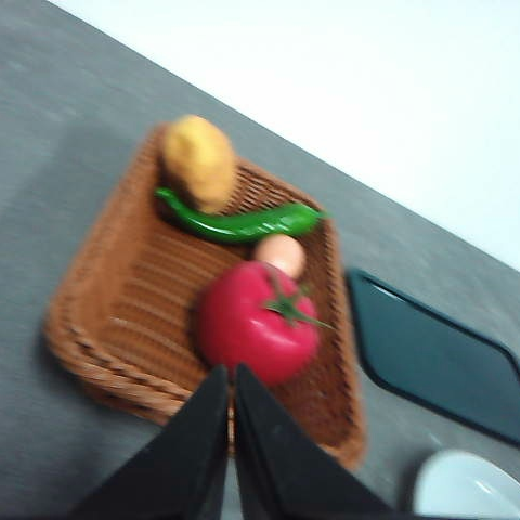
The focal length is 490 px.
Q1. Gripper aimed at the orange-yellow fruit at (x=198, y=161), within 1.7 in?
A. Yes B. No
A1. A

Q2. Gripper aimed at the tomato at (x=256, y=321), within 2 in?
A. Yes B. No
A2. B

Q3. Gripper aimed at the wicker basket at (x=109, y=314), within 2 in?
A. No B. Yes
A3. A

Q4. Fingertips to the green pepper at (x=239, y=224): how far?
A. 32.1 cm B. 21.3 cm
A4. A

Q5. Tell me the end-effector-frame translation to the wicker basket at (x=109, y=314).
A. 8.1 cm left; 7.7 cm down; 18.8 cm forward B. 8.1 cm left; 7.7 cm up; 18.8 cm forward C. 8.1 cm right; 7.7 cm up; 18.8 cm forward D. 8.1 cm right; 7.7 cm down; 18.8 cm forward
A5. A

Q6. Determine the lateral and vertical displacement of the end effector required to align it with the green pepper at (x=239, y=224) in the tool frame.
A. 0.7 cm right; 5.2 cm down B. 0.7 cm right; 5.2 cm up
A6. A

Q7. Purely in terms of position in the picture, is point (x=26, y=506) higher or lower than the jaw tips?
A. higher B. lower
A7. B

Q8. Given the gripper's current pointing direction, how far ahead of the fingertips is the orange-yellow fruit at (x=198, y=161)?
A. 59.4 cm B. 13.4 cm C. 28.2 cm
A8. C

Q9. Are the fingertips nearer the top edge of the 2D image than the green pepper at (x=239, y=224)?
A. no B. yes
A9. A

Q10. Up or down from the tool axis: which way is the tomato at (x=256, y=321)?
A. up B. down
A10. B

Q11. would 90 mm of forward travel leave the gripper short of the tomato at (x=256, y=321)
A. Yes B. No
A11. A

